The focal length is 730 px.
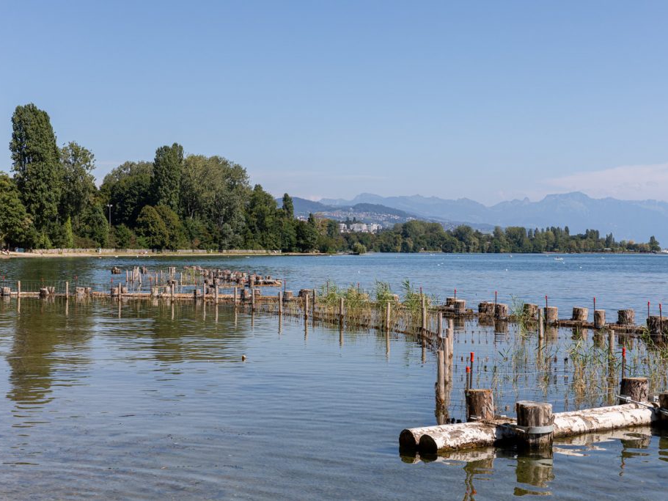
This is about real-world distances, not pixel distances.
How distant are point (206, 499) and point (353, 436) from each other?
451cm

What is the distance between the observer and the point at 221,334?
110 ft

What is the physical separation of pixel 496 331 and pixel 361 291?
15.1 metres

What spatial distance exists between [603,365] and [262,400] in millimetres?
10908

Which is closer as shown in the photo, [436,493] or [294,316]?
[436,493]

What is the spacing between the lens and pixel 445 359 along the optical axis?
1854 cm

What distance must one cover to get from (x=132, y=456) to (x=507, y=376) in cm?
1219

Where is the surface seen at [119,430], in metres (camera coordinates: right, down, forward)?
(-4.66, 3.90, 15.98)

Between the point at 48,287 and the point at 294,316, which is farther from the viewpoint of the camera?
the point at 48,287

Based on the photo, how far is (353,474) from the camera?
1316 cm

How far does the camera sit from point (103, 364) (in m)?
24.7

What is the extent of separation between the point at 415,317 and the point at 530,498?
23.1m

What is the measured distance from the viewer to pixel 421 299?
35583mm

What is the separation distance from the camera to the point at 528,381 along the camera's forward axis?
21413 mm

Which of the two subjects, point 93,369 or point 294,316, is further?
point 294,316

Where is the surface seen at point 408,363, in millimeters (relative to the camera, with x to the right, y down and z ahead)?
(2596, 3920, 25362)

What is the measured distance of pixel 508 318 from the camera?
3902cm

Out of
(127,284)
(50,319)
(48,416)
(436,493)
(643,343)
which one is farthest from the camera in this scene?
(127,284)

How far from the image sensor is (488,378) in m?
21.7

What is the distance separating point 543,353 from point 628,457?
13.5 meters

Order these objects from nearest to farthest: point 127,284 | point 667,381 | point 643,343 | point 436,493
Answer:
point 436,493 < point 667,381 < point 643,343 < point 127,284

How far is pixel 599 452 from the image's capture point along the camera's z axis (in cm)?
1458

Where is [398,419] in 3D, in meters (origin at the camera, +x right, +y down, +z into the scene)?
(1.51, 3.94, 17.08)
